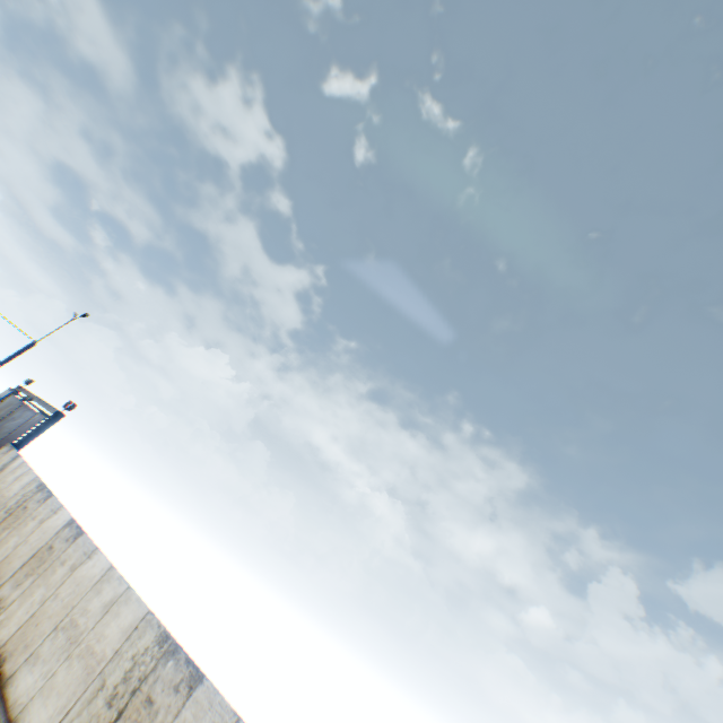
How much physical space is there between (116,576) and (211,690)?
4.77m

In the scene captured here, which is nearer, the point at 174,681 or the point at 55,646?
the point at 174,681

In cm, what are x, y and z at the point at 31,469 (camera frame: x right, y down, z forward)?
(-1467, 479, 1605)

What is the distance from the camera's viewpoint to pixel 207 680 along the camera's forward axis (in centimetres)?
705

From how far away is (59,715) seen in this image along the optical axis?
24.7 feet

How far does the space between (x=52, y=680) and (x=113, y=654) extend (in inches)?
60.9

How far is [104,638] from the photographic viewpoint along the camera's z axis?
8.51 metres

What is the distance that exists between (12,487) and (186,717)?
47.8ft

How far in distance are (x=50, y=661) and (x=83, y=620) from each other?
0.87m

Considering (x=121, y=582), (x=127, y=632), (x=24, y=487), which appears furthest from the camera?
(x=24, y=487)

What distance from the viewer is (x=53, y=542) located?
1176 cm

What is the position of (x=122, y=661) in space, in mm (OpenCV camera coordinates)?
(-5249, 6589, 7941)

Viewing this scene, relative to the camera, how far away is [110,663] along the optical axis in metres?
8.00

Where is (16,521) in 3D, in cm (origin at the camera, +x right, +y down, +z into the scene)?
(-1281, 593, 1342)

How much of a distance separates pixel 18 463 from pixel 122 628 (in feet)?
44.0

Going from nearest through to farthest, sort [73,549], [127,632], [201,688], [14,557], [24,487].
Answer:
[201,688] < [127,632] < [73,549] < [14,557] < [24,487]

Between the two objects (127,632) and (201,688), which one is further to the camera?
(127,632)

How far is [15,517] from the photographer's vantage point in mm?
13617

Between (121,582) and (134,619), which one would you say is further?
(121,582)

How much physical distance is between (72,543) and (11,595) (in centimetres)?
181

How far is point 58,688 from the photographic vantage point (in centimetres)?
799

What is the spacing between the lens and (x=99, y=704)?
742 cm

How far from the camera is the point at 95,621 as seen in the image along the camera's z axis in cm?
895
